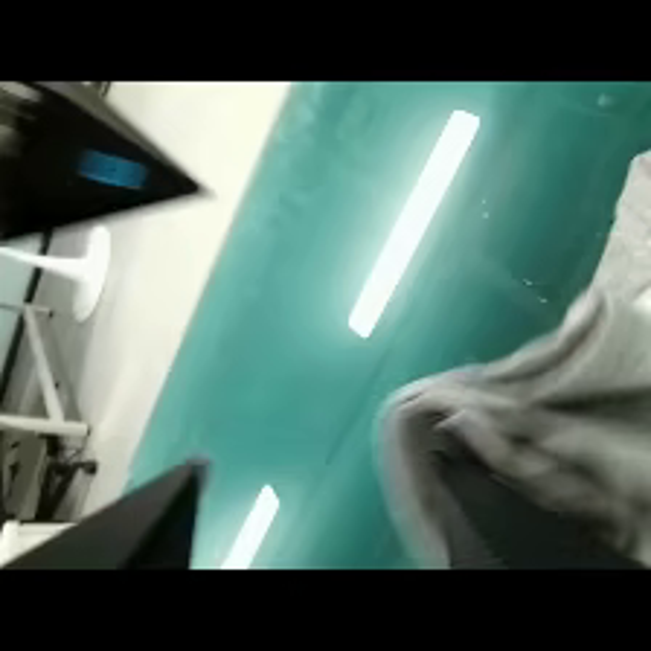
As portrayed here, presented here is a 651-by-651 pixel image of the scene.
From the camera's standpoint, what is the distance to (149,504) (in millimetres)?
136

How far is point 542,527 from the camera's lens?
0.388ft

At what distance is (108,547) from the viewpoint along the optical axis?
118 millimetres

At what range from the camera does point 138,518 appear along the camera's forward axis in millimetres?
130

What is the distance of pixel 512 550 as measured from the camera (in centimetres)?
11.7

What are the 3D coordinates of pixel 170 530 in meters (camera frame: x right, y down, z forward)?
(-0.024, 0.036, 0.143)

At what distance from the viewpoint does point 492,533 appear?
0.412 ft

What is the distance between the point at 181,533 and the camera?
5.92 inches

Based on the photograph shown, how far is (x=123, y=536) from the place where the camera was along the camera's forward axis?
0.123 meters

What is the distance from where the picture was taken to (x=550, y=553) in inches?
4.32

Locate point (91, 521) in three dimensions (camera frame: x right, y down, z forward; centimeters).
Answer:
(-3.7, 3.1, 12.8)
